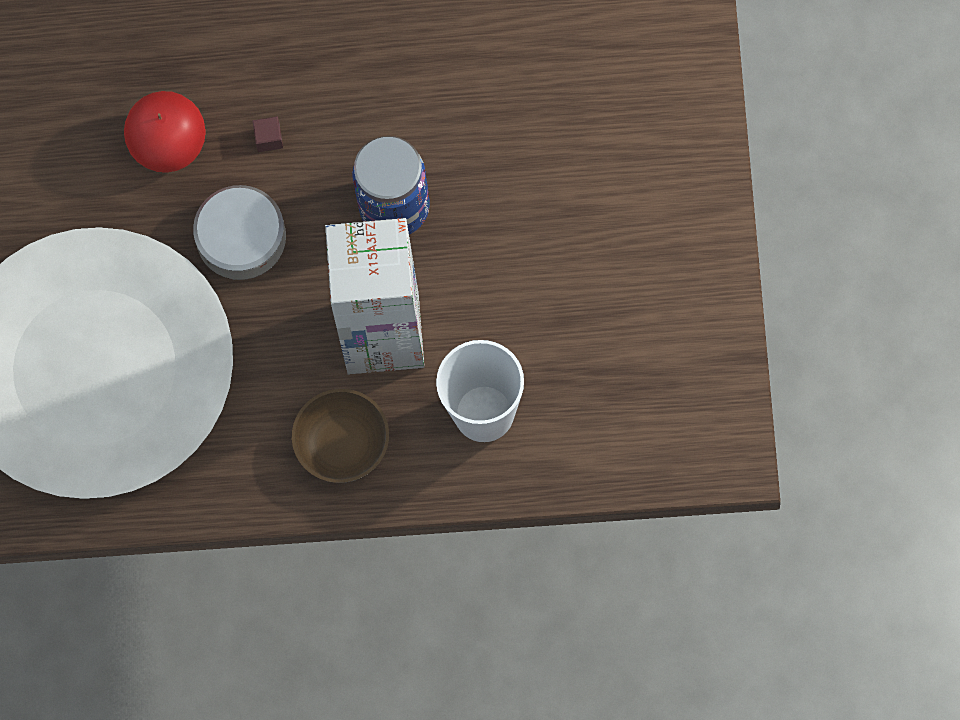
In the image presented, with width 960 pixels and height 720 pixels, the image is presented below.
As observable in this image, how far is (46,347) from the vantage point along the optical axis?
3.556 metres

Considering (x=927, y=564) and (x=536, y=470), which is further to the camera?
(x=927, y=564)

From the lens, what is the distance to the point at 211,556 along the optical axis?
4416 mm

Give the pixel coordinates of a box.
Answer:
(375,295)

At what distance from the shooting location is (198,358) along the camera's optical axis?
354.0 cm

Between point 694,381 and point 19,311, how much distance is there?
63.7cm

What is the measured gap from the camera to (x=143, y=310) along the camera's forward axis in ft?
11.691

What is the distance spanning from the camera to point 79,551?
137.90 inches

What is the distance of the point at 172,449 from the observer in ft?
11.510

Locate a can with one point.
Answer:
(239, 232)

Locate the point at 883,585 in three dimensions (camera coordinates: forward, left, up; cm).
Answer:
(437.6, -46.6, -26.0)

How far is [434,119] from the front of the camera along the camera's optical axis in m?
3.614

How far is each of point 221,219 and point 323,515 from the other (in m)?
0.297

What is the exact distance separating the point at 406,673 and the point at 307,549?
189 millimetres

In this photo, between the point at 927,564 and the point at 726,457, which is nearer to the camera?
the point at 726,457

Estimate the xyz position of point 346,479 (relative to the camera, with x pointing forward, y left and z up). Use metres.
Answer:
(3.483, 0.123, -0.110)

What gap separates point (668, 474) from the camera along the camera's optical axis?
350.1 cm

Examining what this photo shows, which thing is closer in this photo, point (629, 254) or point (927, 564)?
point (629, 254)

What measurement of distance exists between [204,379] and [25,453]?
179 mm
